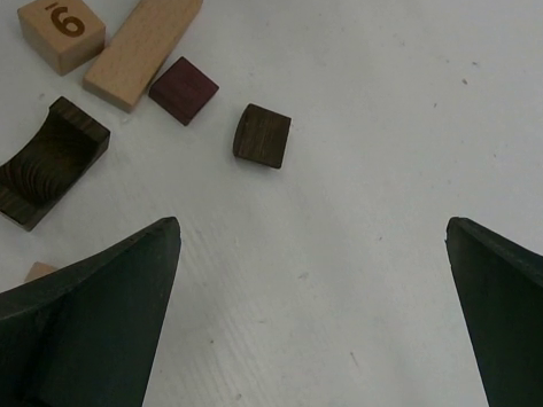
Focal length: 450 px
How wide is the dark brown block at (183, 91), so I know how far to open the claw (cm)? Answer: About 3cm
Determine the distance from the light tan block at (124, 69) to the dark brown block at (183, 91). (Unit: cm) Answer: About 3cm
